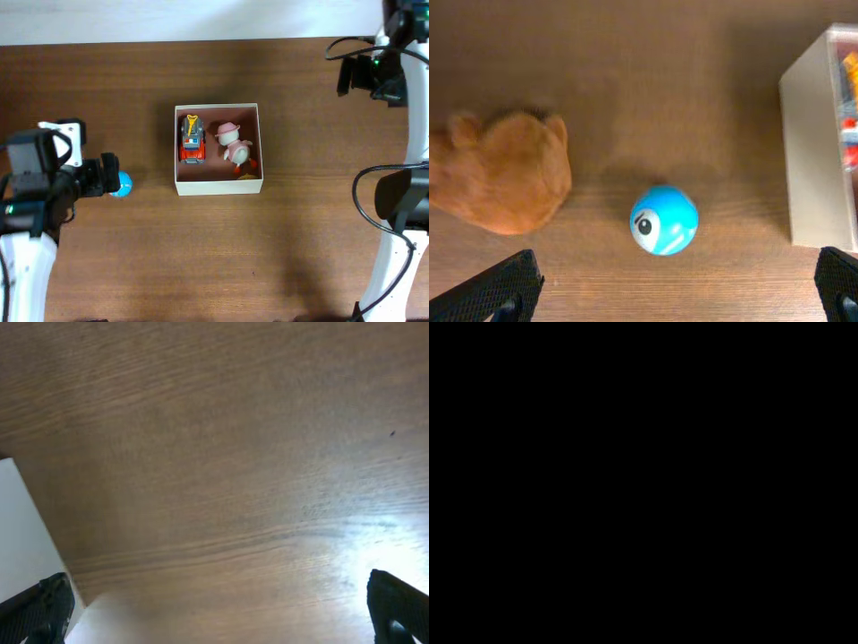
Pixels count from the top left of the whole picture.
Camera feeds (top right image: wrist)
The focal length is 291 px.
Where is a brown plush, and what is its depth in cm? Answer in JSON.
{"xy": [488, 175], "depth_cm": 19.8}
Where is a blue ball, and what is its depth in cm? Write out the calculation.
Position in the image: (665, 219)
Opposite edges: (640, 198), (687, 245)
Span in pixels = √((687 − 640)² + (245 − 198)²) = 66 px
Physical span ≈ 5.6 cm
Depth = focal length × physical span / span in pixels = 291 × 5.6 / 66 = 24.7 cm
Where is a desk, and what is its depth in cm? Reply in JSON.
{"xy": [661, 80], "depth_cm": 31.5}
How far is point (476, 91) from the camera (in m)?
0.284
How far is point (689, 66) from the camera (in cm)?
32.4
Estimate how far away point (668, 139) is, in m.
0.303
